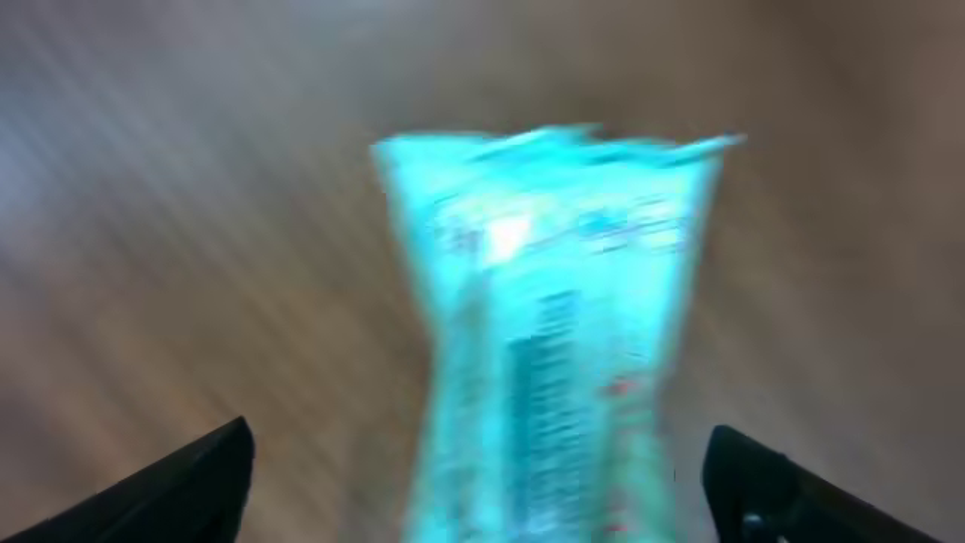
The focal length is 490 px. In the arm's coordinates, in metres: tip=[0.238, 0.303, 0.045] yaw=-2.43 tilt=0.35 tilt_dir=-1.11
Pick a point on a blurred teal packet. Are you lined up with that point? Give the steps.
Blurred teal packet: at (549, 379)
Going straight down, the gripper lands at: (468, 401)
Gap right in the picture ≈ 0.020 m
Gap up in the picture ≈ 0.006 m
Picture right, in the arm's axes = (cos(yaw), sin(yaw)) = (cos(-2.43), sin(-2.43)) = (-0.757, -0.653)
Picture up, in the arm's axes = (-sin(yaw), cos(yaw)) = (0.653, -0.757)
Move = gap right · picture right + gap up · picture up = 0.020 · (-0.757, -0.653) + 0.006 · (0.653, -0.757) = (-0.011, -0.018) m
Target = tip + move = (0.238, 0.303) + (-0.011, -0.018) = (0.227, 0.285) m
Distance to move = √((-0.011)² + (-0.018)²) = 0.021 m
Lined up (within 0.02 m)? 0.021 ≥ 0.02, so no
